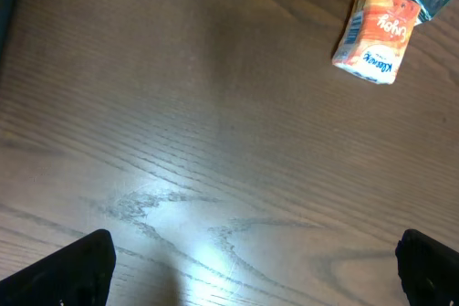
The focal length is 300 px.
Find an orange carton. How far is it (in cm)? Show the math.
Pixel: (370, 54)
Edge pixels: (348, 22), (407, 44)
Apparent span = sqrt((407 - 348)**2 + (44 - 22)**2) = 63 px
Physical span ~ 5.4 cm
Distance = focal length * physical span / apparent span = 300 * 5.4 / 63 = 25.7 cm
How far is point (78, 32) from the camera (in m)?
0.245
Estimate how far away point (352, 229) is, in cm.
31.0
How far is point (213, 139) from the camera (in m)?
0.274
